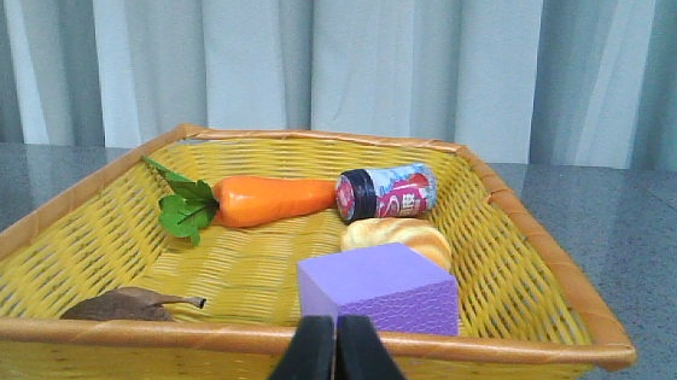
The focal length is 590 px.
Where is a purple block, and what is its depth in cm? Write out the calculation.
Pixel: (377, 287)
Edge pixels: (300, 282), (456, 291)
Size in the image = sqrt((456 - 300)**2 + (291 - 282)**2) = 156 px
True size ~ 7.5 cm
Distance = focal length * true size / size in the image = 590 * 7.5 / 156 = 28.4 cm
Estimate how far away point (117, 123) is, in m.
0.750
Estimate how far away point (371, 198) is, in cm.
49.3
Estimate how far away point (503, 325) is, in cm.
31.6
